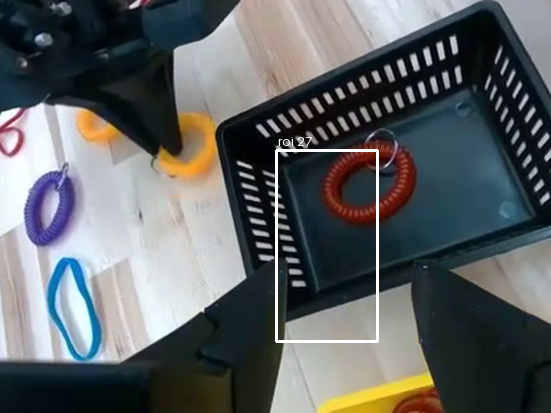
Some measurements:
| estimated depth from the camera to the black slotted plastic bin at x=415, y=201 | 9.3 inches |
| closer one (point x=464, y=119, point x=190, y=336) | point x=190, y=336 |
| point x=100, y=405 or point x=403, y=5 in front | point x=100, y=405 |
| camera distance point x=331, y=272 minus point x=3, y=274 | -4.6 inches |
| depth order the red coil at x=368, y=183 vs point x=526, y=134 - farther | the red coil at x=368, y=183 |
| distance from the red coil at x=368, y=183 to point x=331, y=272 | 2.2 inches |
